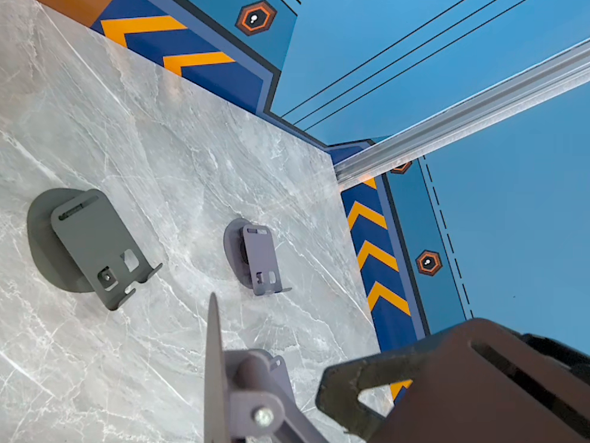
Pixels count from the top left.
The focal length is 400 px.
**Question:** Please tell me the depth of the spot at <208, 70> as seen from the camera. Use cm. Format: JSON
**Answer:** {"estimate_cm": 51.7}

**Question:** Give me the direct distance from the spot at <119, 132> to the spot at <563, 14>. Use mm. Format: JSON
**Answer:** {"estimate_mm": 596}

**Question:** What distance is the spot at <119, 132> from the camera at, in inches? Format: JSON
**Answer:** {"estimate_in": 14.9}

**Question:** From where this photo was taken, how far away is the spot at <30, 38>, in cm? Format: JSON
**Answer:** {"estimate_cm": 32.8}

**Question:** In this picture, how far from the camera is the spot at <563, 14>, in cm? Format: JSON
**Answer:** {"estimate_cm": 61.6}

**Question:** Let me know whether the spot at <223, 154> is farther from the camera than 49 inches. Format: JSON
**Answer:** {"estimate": false}

